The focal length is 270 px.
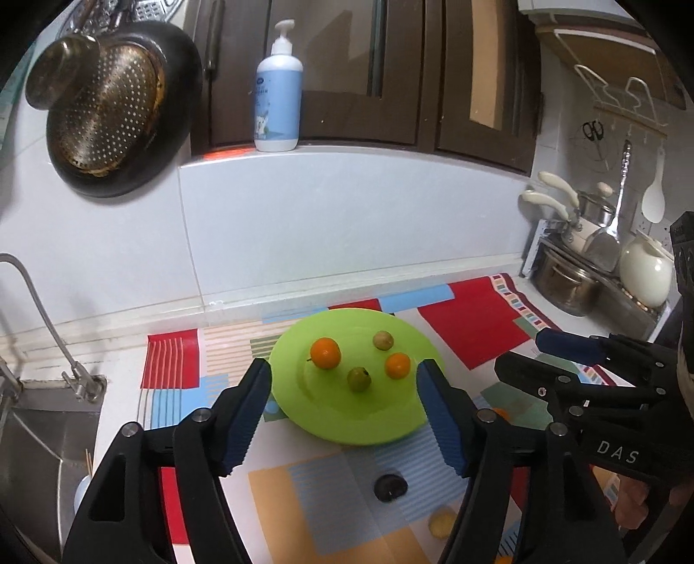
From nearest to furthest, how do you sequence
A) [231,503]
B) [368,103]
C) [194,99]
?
[231,503]
[194,99]
[368,103]

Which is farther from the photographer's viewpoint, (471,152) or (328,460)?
(471,152)

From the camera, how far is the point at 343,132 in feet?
1.163

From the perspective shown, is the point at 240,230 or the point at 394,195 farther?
the point at 394,195

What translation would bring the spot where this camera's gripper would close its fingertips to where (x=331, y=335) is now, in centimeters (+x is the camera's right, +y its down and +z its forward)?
(-1.7, 2.3, 24.1)

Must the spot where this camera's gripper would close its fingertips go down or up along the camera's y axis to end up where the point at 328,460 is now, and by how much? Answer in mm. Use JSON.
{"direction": "down", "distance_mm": 132}

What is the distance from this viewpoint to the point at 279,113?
26.0 cm

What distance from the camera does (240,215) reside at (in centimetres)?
31.0

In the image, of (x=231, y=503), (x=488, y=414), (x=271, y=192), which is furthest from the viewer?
(x=271, y=192)

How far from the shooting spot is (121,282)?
28.2cm

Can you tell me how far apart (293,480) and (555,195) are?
756 millimetres

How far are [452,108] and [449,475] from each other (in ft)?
1.848

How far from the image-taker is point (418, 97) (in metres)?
0.354

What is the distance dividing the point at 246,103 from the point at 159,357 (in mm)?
374

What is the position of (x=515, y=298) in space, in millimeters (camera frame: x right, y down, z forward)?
(371, 9, 492)

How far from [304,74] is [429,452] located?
520 mm

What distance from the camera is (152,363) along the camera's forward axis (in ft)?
0.950

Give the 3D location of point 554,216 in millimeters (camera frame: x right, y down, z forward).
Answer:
(583, -215, 546)

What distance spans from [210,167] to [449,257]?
17.13 inches

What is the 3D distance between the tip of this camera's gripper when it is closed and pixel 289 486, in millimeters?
173

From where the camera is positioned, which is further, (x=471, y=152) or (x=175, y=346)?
(x=471, y=152)

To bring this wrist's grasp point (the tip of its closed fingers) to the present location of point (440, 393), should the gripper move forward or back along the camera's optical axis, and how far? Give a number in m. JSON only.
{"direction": "back", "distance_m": 0.043}

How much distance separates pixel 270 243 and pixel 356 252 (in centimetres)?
13.3

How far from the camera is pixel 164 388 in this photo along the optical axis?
269 millimetres

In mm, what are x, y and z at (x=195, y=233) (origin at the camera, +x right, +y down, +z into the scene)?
(-191, -78, 298)

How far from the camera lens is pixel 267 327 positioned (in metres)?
0.374

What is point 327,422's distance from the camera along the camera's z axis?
0.255 metres
